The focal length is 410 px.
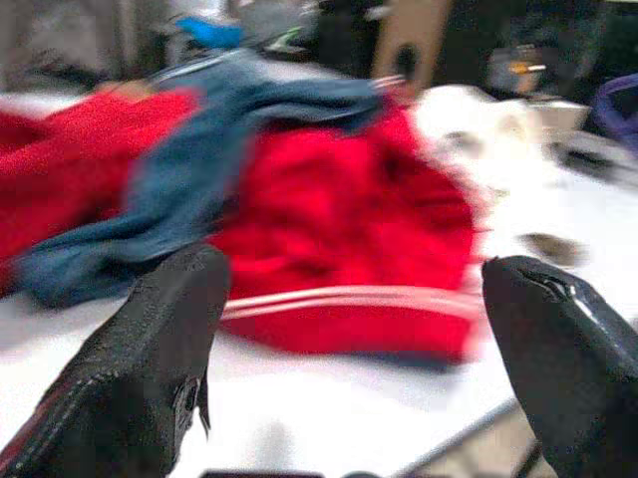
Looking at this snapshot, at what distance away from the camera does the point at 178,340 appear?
0.234ft

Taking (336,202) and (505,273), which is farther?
(336,202)

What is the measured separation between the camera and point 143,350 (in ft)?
0.20

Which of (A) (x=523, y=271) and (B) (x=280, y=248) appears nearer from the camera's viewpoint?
(A) (x=523, y=271)

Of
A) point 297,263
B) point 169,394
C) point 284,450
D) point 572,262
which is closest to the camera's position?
point 169,394

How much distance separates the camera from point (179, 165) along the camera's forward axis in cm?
28.6

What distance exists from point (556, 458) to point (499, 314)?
0.03m

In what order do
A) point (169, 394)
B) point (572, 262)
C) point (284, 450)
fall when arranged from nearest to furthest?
point (169, 394), point (284, 450), point (572, 262)

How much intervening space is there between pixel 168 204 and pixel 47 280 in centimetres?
8.4

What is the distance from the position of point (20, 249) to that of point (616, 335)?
27.2 cm

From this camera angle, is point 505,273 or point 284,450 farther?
point 284,450

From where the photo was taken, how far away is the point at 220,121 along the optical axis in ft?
0.98

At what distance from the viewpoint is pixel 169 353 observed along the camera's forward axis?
2.67 inches

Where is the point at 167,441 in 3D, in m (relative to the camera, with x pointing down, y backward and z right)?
(0.035, -0.070, -0.027)

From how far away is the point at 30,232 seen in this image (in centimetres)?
23.0

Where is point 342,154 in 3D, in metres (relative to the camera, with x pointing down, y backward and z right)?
(-0.061, -0.297, 0.015)

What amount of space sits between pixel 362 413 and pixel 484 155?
14.31 inches

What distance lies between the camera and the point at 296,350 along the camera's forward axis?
0.24 meters

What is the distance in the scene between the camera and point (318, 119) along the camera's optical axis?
0.32 meters

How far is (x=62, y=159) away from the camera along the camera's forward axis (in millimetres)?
237

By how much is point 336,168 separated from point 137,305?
23.4 cm

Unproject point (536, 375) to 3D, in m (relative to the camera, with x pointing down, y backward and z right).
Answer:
(0.027, -0.079, 0.042)

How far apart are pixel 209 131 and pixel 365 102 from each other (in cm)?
13.0
